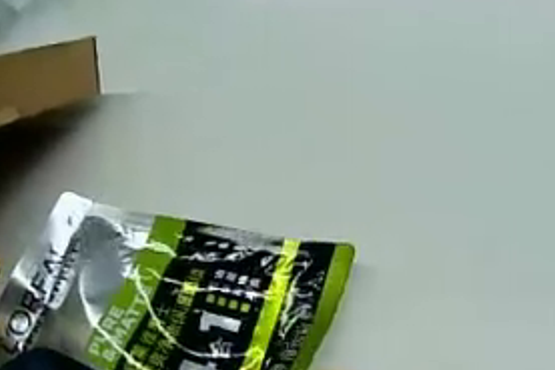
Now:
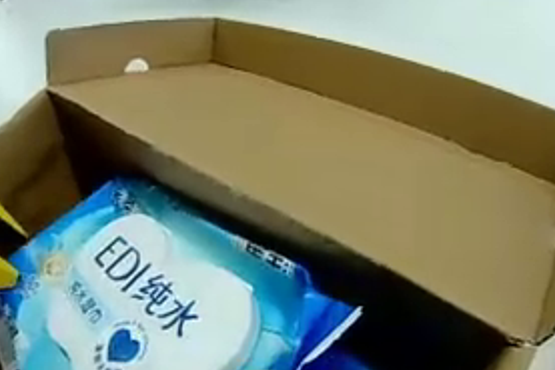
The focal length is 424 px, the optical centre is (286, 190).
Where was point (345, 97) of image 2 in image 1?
out of view
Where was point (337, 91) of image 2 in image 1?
out of view
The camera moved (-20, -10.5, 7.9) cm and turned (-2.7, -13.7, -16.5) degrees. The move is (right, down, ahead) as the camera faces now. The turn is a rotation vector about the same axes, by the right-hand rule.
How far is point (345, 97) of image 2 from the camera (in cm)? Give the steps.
In image 1: out of view, so can't triangulate
Depth by eye: about 27.5 cm
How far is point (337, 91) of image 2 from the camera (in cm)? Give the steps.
In image 1: out of view, so can't triangulate
Depth by eye: about 27.9 cm
